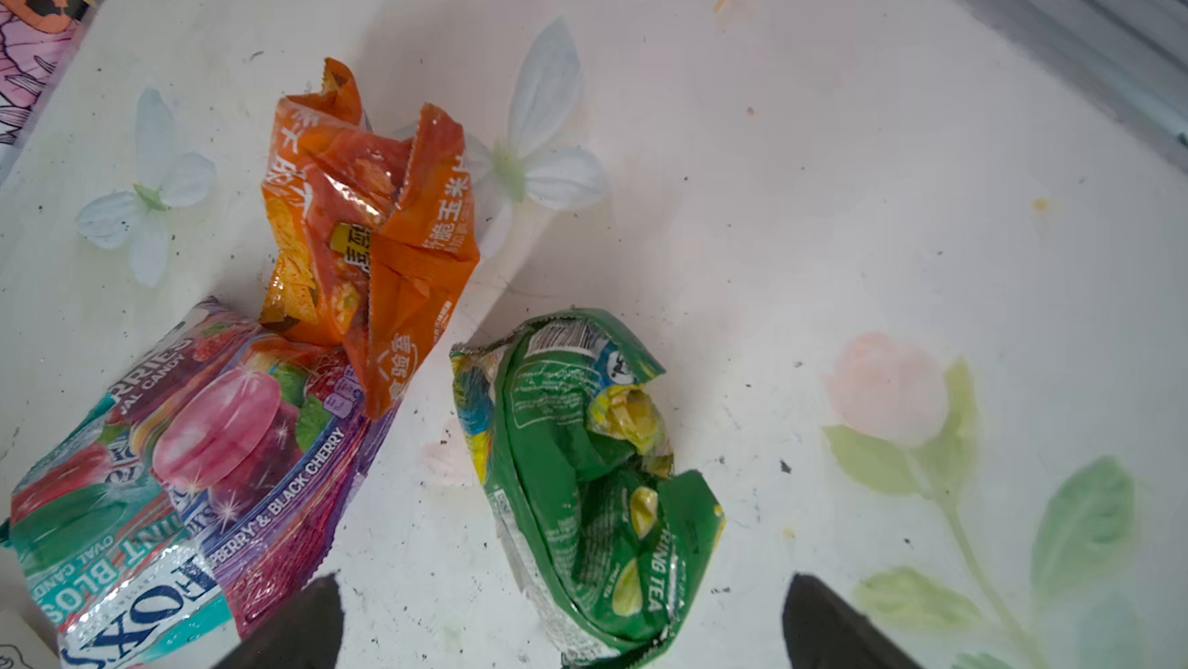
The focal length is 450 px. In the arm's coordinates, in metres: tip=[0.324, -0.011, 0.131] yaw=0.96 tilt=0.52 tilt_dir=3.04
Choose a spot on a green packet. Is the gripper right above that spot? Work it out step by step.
Green packet: pixel (608, 529)
Going straight down, the gripper lands at: (605, 503)
Offset right in the picture ≈ 0.002 m
Offset up in the picture ≈ -0.006 m
Picture right, in the arm's axes = (cos(yaw), sin(yaw)) = (cos(0.96), sin(0.96)) = (0.574, 0.819)
Picture up, in the arm's axes = (-sin(yaw), cos(yaw)) = (-0.819, 0.574)
Move = offset right × picture right + offset up × picture up = 0.002 × (0.574, 0.819) + (-0.006) × (-0.819, 0.574) = (0.006, -0.002) m
Target = tip + move = (0.324, -0.011) + (0.006, -0.002) = (0.330, -0.013) m
Length of the move = √(0.006² + (-0.002)²) = 0.006 m
Lined up (within 0.02 m)? 0.006 < 0.02, so yes
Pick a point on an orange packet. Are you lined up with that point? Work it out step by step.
Orange packet: pixel (367, 197)
Going straight down, the gripper lands at: (605, 503)
Offset right in the picture ≈ -0.084 m
Offset up in the picture ≈ 0.099 m
Picture right, in the arm's axes = (cos(yaw), sin(yaw)) = (cos(0.96), sin(0.96)) = (0.574, 0.819)
Picture up, in the arm's axes = (-sin(yaw), cos(yaw)) = (-0.819, 0.574)
Move = offset right × picture right + offset up × picture up = -0.084 × (0.574, 0.819) + 0.099 × (-0.819, 0.574) = (-0.129, -0.012) m
Target = tip + move = (0.324, -0.011) + (-0.129, -0.012) = (0.195, -0.023) m
Length of the move = √((-0.129)² + (-0.012)²) = 0.130 m
Lined up (within 0.02 m)? 0.130 ≥ 0.02, so no
